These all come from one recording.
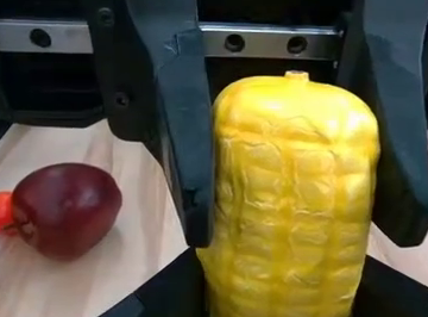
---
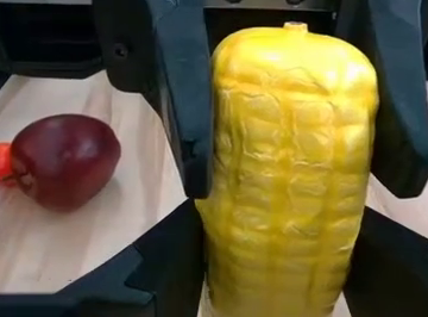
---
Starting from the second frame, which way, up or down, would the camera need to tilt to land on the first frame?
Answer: up
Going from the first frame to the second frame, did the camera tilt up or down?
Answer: down
